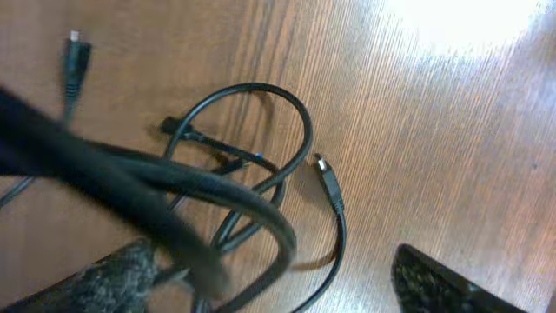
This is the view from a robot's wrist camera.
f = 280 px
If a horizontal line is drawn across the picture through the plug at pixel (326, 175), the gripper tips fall below it.
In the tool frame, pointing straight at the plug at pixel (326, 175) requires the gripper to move down.
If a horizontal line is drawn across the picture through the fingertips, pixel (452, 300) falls below it.
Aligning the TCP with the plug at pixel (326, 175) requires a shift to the right.
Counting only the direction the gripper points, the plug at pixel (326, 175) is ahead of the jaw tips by 12.4 centimetres.
